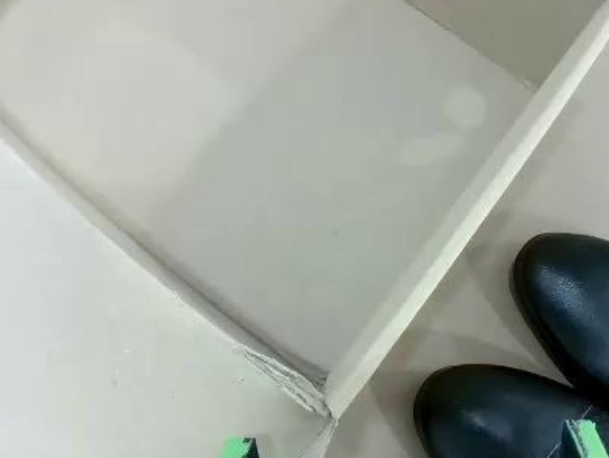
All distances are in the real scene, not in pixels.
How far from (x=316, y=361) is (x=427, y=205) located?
0.293 ft

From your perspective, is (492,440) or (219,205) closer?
(492,440)

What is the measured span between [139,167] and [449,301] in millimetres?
167

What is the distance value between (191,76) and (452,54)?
0.136 meters

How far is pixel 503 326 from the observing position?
0.246 metres

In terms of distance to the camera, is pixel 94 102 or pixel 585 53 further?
pixel 94 102

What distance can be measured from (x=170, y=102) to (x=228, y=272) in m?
0.096

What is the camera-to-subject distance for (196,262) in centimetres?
26.6

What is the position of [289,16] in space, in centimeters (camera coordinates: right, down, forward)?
(-1.0, -11.5, 29.0)

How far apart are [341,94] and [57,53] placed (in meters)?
0.169

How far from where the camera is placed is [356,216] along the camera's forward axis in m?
0.263

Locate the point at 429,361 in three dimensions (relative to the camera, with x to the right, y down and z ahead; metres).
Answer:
(0.056, 0.060, 0.246)

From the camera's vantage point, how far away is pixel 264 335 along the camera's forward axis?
0.256m

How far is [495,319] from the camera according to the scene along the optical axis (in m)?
0.247

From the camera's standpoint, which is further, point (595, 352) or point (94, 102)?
point (94, 102)

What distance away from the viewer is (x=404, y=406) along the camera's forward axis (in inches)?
9.55

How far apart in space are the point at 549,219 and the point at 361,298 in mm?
99

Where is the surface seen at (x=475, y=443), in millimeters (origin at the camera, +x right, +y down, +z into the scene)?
(70, 88, 214)

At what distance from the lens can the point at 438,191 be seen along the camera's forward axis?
0.262 metres

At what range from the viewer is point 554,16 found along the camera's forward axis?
0.222 meters

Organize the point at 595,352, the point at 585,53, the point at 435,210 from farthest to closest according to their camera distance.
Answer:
the point at 435,210 > the point at 595,352 > the point at 585,53

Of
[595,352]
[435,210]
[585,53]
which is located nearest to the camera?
[585,53]

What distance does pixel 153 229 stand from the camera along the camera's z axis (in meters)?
0.272
